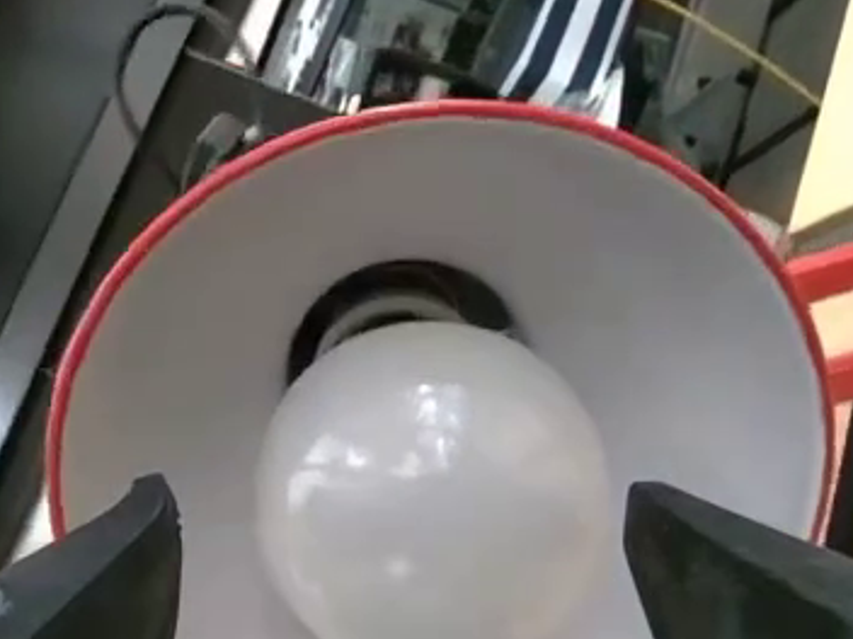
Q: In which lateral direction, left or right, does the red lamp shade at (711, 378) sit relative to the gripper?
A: My answer: right.
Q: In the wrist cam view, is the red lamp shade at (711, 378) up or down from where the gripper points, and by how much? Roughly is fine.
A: A correction of 1 centimetre up.
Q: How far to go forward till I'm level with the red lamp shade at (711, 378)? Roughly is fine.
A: The red lamp shade at (711, 378): 3 centimetres.
